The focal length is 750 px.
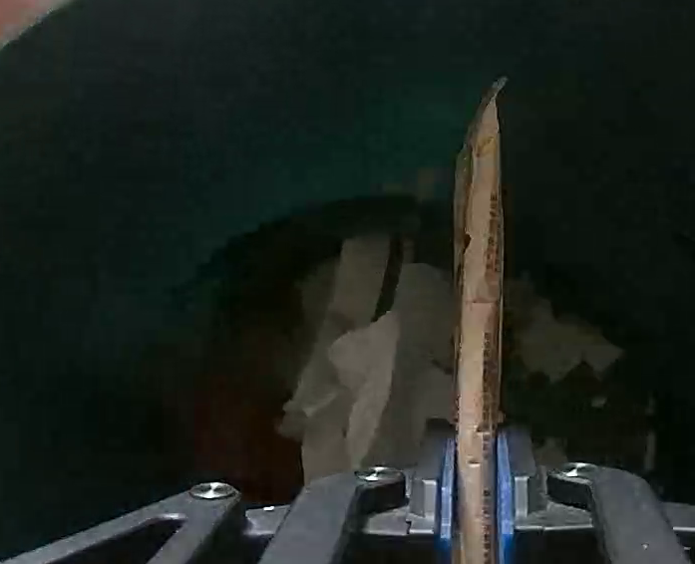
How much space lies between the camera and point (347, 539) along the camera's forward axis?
85 mm

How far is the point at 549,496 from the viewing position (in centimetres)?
10.5

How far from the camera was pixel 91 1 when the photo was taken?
15.3 cm

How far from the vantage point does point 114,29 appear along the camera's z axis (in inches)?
6.43

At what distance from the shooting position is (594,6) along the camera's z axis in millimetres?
167

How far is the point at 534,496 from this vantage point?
104mm

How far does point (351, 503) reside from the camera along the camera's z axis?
9.4 centimetres

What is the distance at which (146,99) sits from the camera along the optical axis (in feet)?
0.62
